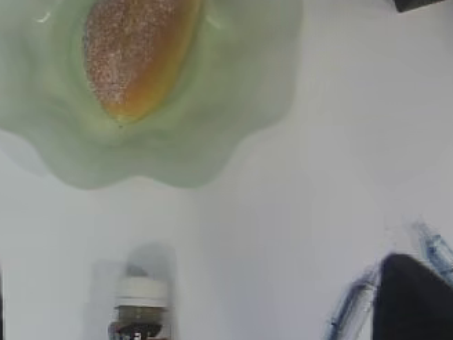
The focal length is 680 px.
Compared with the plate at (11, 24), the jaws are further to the right in the image.
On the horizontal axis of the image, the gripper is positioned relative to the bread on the right.
